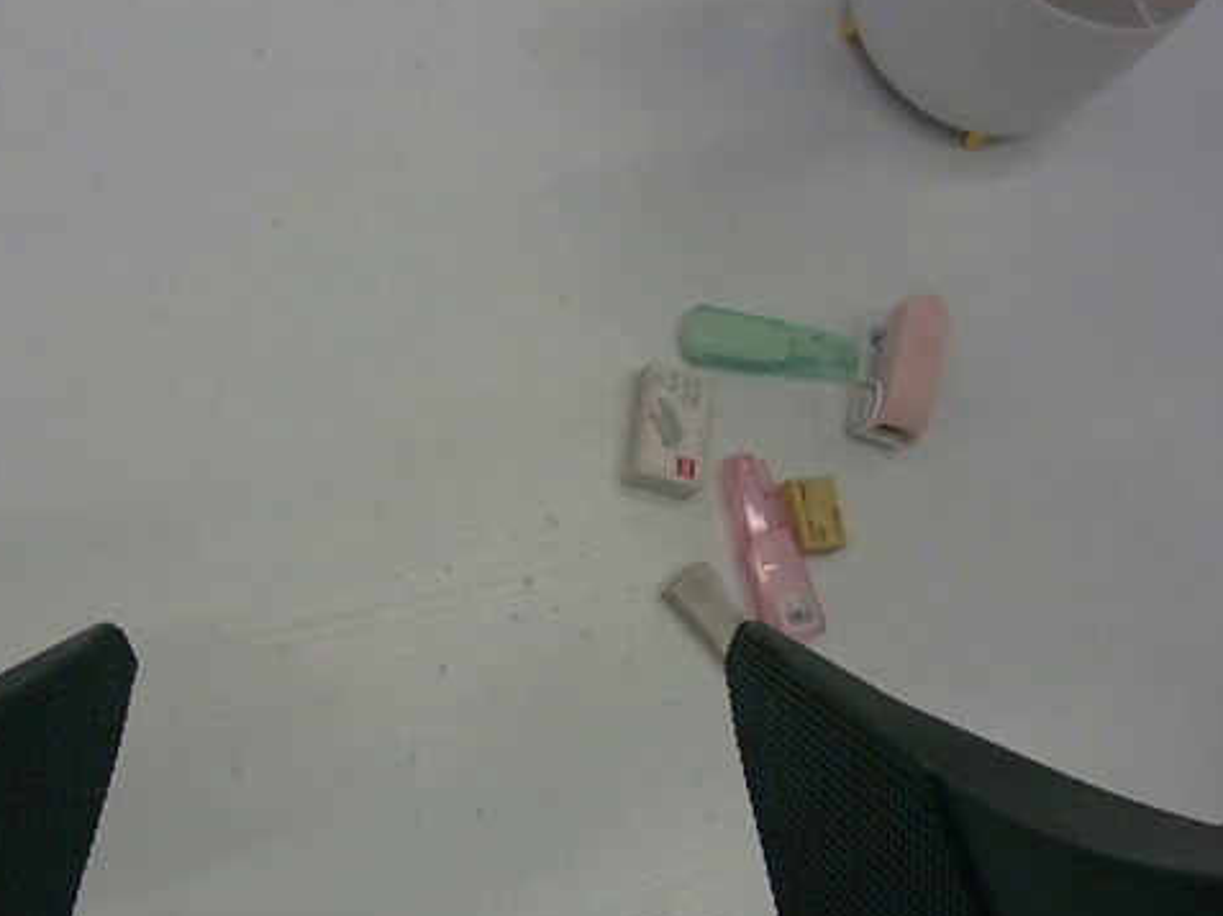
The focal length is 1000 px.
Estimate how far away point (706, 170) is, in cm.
48.8
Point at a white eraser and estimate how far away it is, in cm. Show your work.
Location: (670, 406)
Edges: (661, 490), (679, 371)
Size in pixels = √((679 - 661)² + (490 - 371)²) = 120 px
Real size ≈ 5.4 cm
Distance from the camera = focal length · real size / size in pixels = 1000 · 5.4 / 120 = 45.0 cm
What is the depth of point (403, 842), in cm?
36.8
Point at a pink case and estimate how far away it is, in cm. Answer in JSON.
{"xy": [760, 540], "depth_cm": 42.4}
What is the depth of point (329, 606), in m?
0.387
